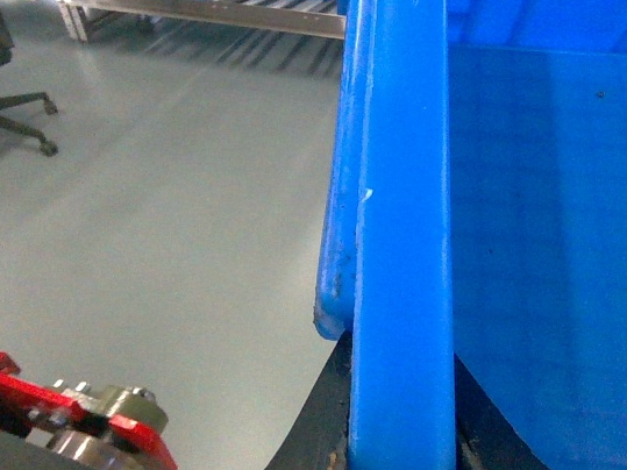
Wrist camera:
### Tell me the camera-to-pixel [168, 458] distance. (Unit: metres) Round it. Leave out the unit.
0.40

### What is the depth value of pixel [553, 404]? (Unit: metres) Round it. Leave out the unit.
0.21

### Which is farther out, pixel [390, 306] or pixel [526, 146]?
pixel [526, 146]

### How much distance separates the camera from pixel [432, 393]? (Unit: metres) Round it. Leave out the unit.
0.07

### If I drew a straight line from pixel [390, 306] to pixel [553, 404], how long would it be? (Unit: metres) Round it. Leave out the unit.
0.19

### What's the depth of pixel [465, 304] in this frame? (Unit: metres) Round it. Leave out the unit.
0.23

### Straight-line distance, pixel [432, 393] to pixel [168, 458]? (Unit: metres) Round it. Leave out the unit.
0.40

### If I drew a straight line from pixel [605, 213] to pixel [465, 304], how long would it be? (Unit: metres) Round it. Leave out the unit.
0.10

